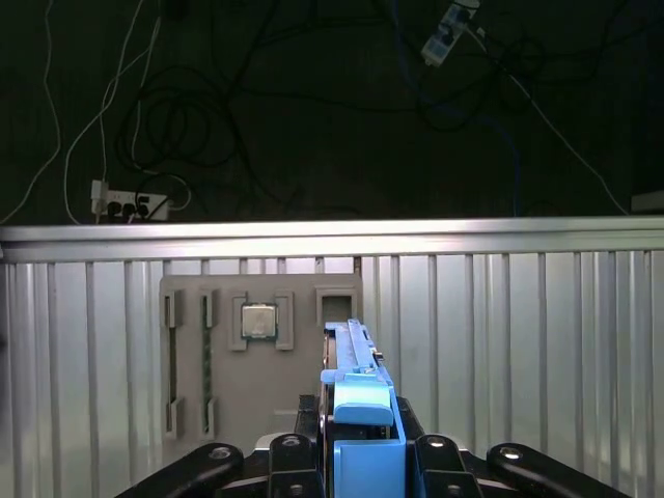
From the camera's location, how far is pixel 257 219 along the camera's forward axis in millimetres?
1261

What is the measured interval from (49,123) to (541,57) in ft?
5.078

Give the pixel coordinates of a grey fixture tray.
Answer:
(296, 395)

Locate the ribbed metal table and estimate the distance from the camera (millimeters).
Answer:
(519,342), 441 millimeters

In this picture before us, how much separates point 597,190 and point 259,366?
132.4 centimetres

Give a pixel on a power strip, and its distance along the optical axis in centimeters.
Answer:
[127,203], 122.3 centimeters

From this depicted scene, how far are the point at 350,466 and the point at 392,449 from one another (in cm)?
1.3

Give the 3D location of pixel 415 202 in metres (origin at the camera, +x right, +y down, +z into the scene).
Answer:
(0.261, -0.162, 1.283)

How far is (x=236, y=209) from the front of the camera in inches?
49.52

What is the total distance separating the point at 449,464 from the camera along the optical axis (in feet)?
0.335

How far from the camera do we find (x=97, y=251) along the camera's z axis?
1.389ft

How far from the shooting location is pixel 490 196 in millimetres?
1293

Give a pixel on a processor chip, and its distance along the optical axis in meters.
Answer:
(257, 322), 0.409 meters

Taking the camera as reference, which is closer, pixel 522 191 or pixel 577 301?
pixel 577 301

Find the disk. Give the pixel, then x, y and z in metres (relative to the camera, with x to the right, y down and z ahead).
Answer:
(351, 357), at (0.008, 0.042, 0.169)

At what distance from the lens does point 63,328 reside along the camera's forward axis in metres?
0.423

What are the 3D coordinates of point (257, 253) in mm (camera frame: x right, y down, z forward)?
(-78, -1, 429)

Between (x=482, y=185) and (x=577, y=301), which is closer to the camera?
(x=577, y=301)

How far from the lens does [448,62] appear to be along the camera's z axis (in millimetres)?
1274

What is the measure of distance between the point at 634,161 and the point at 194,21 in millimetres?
1461

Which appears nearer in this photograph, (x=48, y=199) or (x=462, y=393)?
(x=462, y=393)

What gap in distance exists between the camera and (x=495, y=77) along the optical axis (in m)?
1.282
